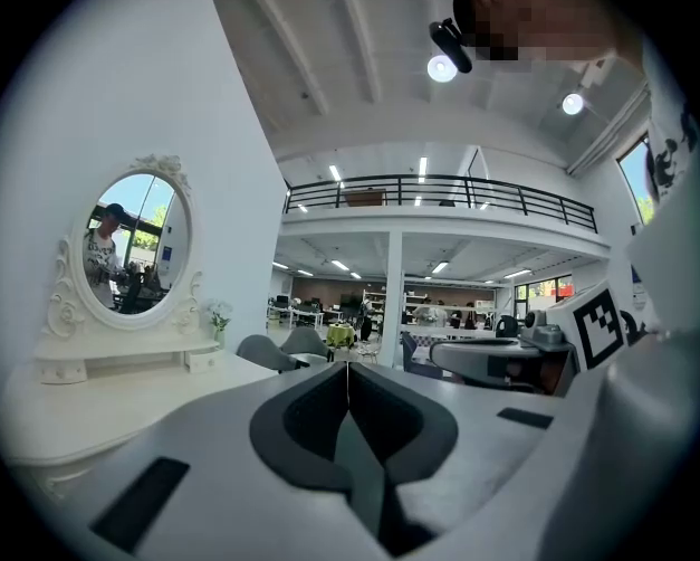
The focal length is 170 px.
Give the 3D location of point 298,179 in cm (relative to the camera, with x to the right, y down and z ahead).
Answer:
(-176.0, -348.9, 517.3)

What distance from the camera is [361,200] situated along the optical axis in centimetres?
312.7

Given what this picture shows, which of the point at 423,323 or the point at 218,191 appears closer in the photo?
the point at 218,191

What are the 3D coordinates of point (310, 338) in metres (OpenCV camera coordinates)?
(-0.413, 0.611, 1.712)

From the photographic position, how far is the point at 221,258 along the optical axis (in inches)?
31.24

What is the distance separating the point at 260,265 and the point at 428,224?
2577mm

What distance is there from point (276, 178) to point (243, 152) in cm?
37.4

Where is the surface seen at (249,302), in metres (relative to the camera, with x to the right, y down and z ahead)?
(-0.677, 0.148, 1.036)

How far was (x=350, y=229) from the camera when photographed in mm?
3008

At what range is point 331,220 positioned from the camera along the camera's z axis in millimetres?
3137

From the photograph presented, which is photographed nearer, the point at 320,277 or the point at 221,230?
the point at 221,230

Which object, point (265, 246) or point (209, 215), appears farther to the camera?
point (265, 246)

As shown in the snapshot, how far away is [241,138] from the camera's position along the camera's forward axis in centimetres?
75.0

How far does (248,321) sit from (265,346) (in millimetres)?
232

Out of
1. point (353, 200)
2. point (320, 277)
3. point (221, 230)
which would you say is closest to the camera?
point (221, 230)

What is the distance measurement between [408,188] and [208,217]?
3573mm

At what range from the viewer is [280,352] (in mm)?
1190

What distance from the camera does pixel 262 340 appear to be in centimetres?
111.6

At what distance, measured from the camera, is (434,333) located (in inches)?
93.49

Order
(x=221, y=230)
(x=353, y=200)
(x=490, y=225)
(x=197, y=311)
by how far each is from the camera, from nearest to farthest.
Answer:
(x=197, y=311) < (x=221, y=230) < (x=490, y=225) < (x=353, y=200)

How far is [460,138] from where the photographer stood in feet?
8.74

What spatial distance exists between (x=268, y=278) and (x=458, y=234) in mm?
2795

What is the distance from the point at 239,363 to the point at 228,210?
0.83 meters
